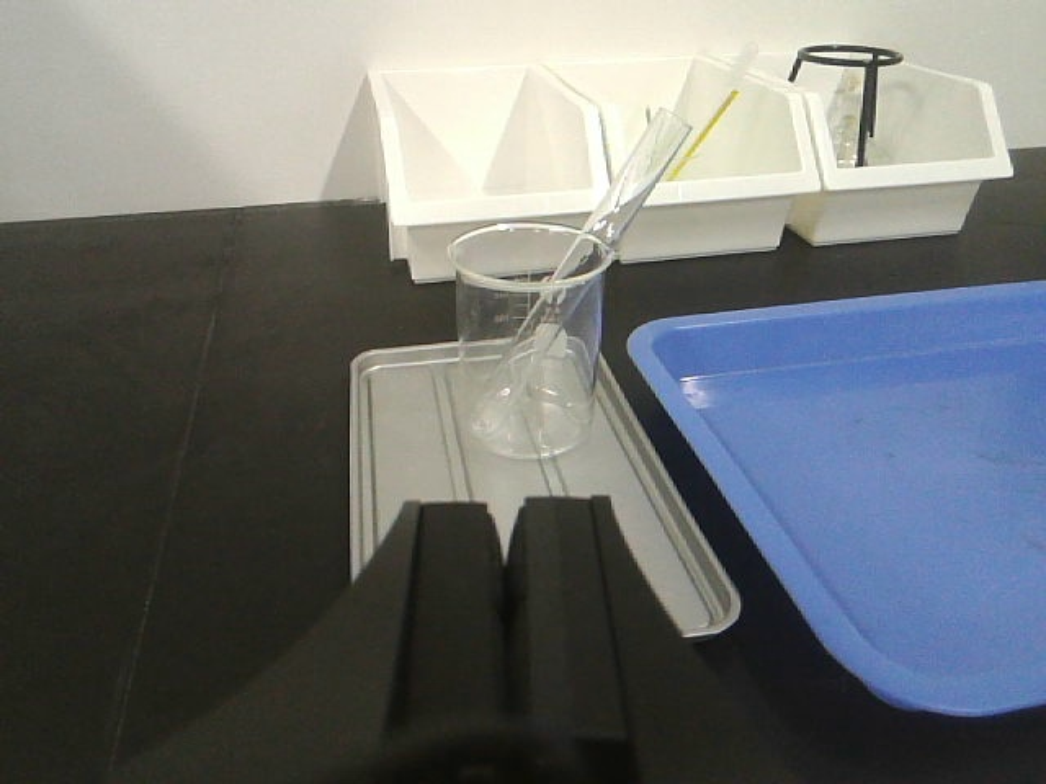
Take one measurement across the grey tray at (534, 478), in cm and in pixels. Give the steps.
Physical size ≈ 16.4 cm
Edges: (350, 446), (684, 505)
Size in the image = √((684 − 350)² + (505 − 446)²) = 339 px
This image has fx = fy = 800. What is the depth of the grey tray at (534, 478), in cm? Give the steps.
Distance from the camera = focal length × physical size / size in the image = 800 × 16.4 / 339 = 38.7 cm
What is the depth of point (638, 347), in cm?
43.4
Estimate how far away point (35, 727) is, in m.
0.273
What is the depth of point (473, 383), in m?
0.393
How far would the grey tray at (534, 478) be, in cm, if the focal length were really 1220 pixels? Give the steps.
Distance from the camera = focal length × physical size / size in the image = 1220 × 16.4 / 339 = 59.0 cm
